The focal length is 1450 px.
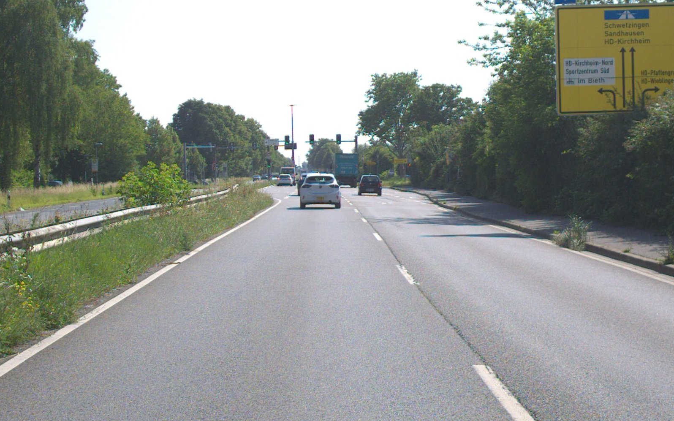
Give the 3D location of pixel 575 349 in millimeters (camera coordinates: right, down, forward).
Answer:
(2090, 1212, 12722)

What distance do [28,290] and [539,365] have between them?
14.5 feet

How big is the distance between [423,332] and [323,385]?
346cm

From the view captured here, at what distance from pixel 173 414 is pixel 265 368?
215 cm

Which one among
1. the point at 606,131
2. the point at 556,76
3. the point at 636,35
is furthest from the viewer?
the point at 556,76

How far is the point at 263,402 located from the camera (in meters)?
9.63

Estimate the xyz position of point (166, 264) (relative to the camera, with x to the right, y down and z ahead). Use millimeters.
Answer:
(-2632, 820, 22310)

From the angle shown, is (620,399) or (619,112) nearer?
(620,399)

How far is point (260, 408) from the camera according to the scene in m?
9.24

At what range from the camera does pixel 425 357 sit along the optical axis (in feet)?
39.4

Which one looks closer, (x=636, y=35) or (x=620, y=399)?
(x=620, y=399)

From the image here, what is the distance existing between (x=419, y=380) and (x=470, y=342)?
239cm

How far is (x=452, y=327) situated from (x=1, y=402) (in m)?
5.74

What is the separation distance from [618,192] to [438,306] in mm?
22924

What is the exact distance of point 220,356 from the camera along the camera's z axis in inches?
470

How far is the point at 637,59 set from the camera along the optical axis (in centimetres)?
3971

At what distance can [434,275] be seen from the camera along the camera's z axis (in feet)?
68.6

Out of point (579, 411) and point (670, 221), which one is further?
point (670, 221)

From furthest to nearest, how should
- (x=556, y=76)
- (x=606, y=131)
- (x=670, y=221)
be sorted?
(x=556, y=76) → (x=606, y=131) → (x=670, y=221)

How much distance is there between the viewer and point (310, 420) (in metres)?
8.86

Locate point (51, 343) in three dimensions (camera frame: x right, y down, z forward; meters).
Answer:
(-2.47, 1.15, 12.56)

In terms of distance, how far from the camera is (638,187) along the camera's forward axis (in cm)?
3748

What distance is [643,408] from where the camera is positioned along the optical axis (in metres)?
9.53
